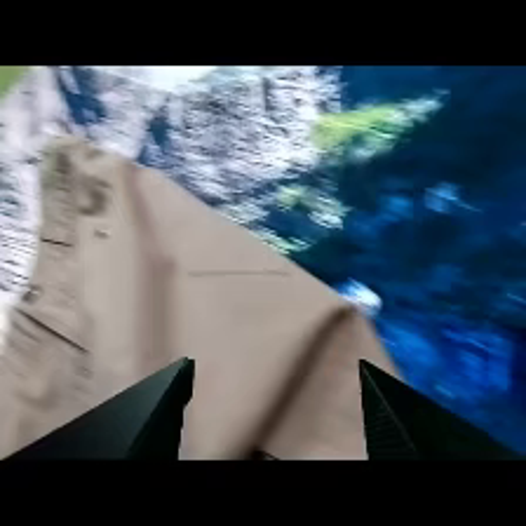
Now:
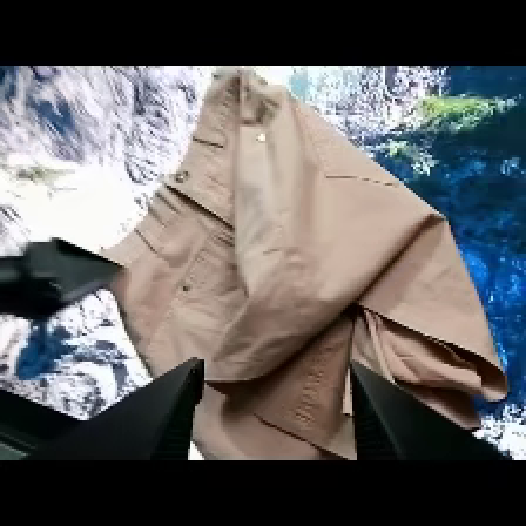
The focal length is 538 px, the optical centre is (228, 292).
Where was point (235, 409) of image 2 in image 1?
out of view
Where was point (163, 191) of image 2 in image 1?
[15, 316]
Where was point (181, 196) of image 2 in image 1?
[34, 321]
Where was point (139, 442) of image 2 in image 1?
on the gripper
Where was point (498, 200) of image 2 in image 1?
[433, 251]
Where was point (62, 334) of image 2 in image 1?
out of view
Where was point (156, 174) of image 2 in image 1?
[20, 276]
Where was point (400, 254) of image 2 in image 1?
[306, 373]
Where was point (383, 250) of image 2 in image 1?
[279, 378]
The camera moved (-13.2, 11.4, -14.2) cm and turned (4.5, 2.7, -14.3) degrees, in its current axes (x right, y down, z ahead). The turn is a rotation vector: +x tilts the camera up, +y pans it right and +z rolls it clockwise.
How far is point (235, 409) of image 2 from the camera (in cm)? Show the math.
In image 1: out of view, so can't triangulate
Estimated depth: about 49.8 cm
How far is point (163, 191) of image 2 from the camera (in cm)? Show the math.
In image 1: (15, 316)
Lens distortion: small
Without the rotation = (15, 316) rotated by (-4.5, -2.7, 14.3) degrees = (-20, 301)
Shift in x = -20 - 163 = -183 px
Pixels from centre = -20 - 228 = -248 px
Depth = (focal length * move right - pixels from centre * move ahead) / shift = (538 * (-13.2) - (-248) * (-14.2)) / (-183) = (-7101.6 - 3521.6) / (-183) = -10623.2 / (-183) = 58.1 cm
